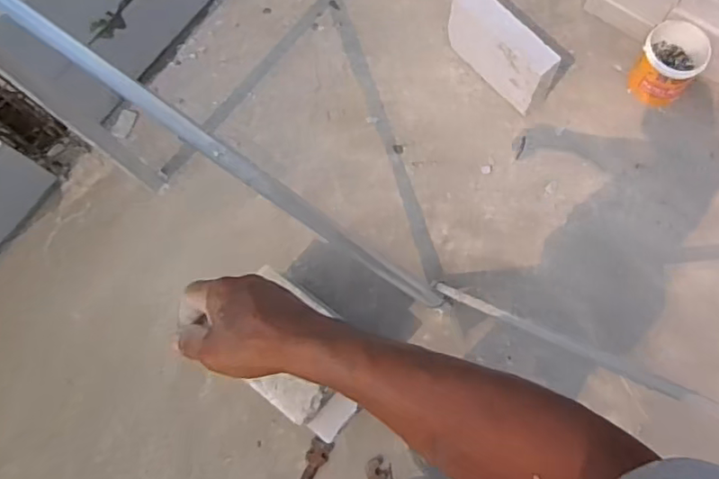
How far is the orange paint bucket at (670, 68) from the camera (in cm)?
148.6
